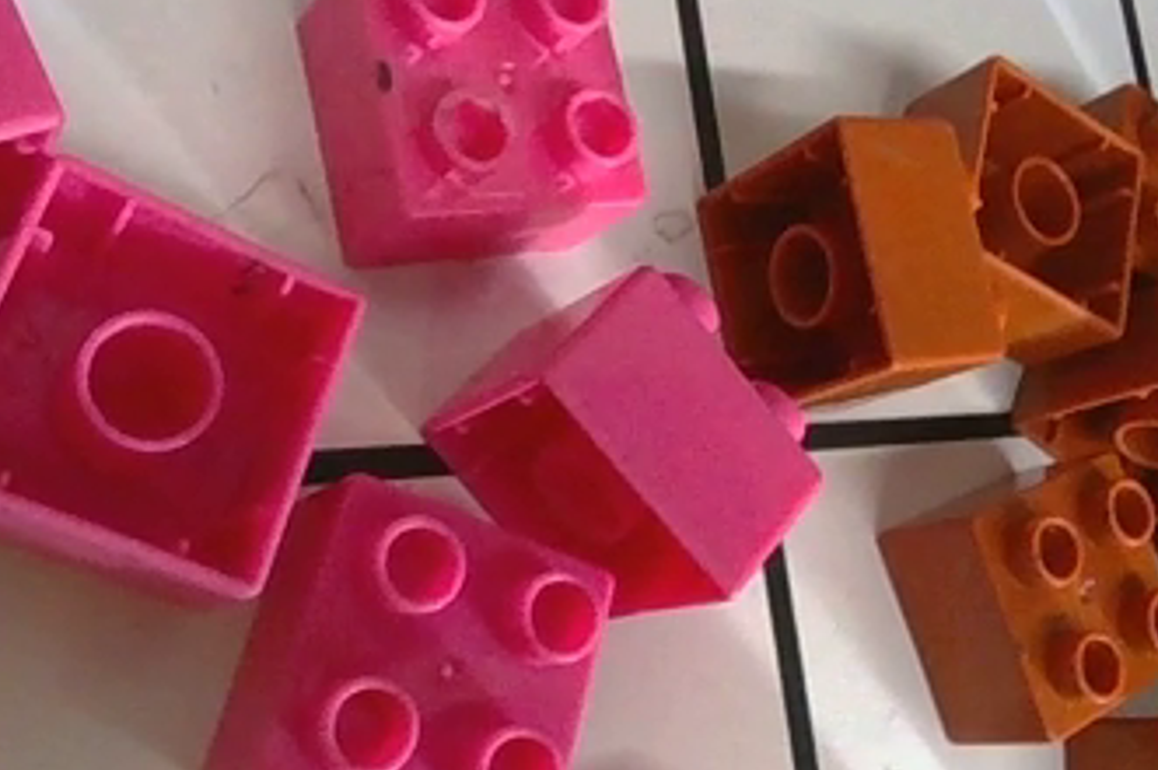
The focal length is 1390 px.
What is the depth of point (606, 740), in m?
0.17
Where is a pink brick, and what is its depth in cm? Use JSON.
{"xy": [477, 124], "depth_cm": 15.0}
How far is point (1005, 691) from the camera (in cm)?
18.2
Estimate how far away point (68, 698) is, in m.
0.14
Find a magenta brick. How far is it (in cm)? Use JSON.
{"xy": [617, 439], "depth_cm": 13.9}
